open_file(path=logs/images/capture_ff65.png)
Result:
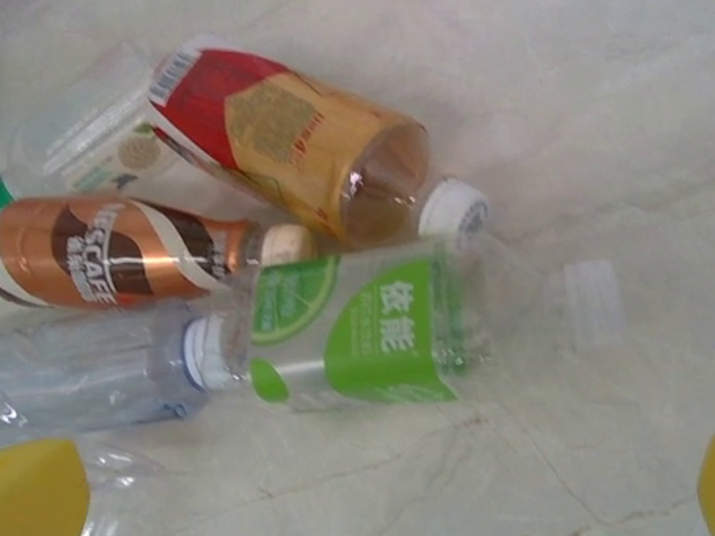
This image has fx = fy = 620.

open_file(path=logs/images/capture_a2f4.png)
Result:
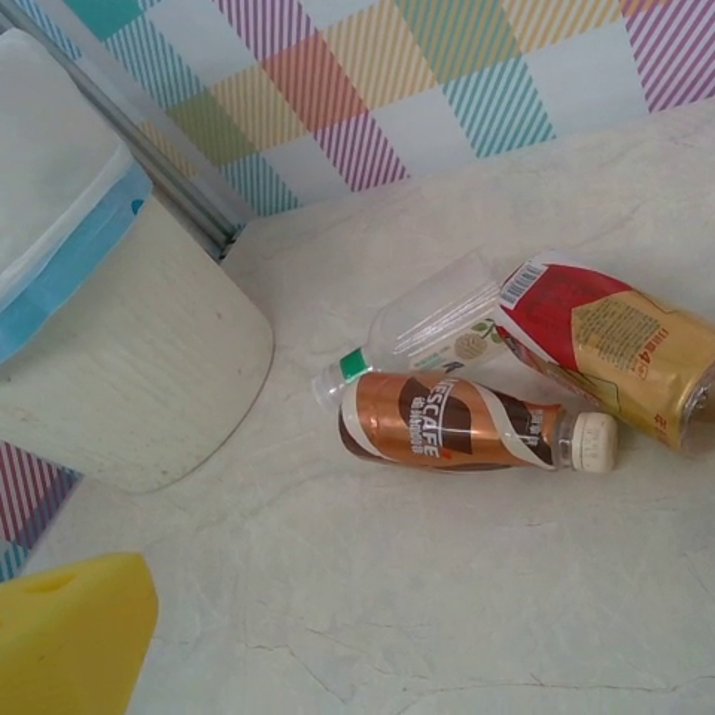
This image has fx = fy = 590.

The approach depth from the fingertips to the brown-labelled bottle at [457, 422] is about 212 mm.
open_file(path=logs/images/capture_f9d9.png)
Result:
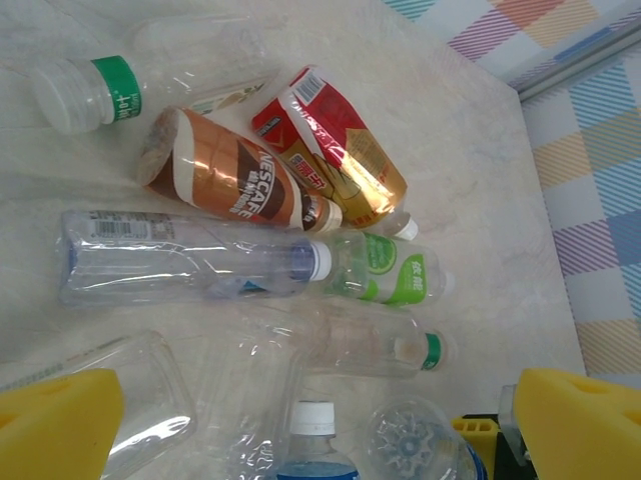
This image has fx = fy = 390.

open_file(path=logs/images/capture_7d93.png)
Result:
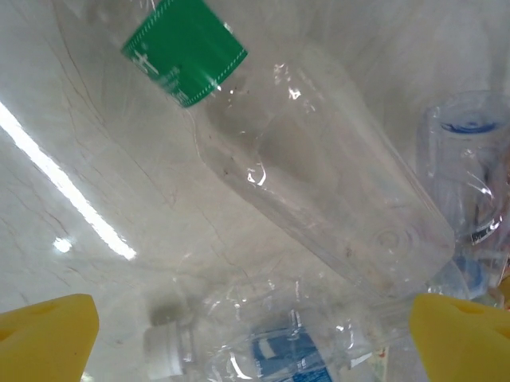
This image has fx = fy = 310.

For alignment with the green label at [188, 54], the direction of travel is left.
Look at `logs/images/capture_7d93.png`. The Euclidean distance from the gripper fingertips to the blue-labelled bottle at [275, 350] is 166 mm.
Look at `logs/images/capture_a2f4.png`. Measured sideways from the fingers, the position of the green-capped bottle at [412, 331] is 18 mm left.
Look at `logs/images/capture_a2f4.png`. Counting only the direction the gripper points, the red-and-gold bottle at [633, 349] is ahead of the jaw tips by 189 mm.
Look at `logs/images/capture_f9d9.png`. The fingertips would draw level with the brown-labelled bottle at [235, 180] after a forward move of 178 mm.
